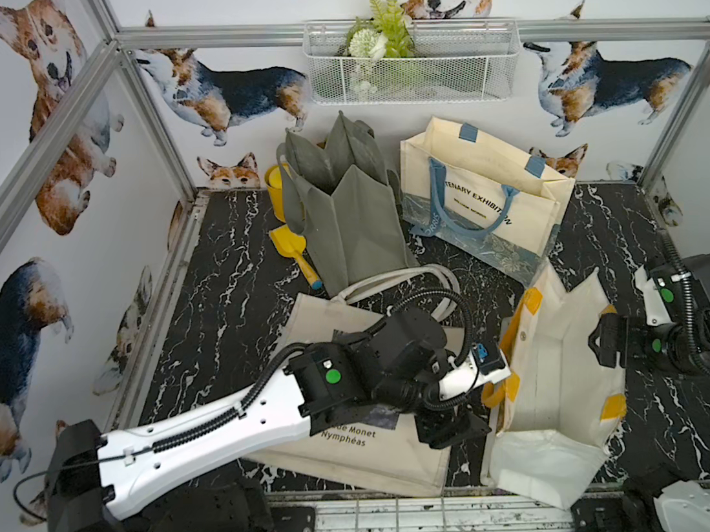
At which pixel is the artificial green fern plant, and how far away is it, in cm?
(386, 34), 83.4 cm
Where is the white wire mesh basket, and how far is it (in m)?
(451, 60), 0.860 m
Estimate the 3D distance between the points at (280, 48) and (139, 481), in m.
0.77
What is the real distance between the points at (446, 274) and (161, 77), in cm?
73.9
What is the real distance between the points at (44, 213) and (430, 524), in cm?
78.0
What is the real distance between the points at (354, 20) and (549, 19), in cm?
38.5
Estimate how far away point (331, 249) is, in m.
0.92
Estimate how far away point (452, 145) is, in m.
1.05
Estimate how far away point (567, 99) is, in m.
1.10
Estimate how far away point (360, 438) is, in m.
0.83
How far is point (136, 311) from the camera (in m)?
1.03
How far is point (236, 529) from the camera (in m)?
0.61
